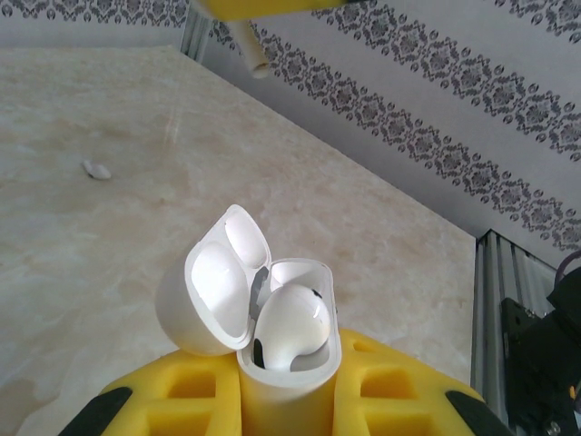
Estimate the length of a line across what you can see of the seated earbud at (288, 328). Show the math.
Real span ≈ 1.5 cm
Endpoints: (257, 318), (326, 341)
Span in the image = √((326 − 257)² + (341 − 318)²) = 73 px
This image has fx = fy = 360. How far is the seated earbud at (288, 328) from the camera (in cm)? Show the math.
Depth = focal length × real span ÷ span in the image = 360 × 1.5 ÷ 73 = 7.4 cm
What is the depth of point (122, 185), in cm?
36.9
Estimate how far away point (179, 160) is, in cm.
44.3
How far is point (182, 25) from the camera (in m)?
0.749
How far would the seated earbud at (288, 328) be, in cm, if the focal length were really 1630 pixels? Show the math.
Depth = focal length × real span ÷ span in the image = 1630 × 1.5 ÷ 73 = 33.5 cm
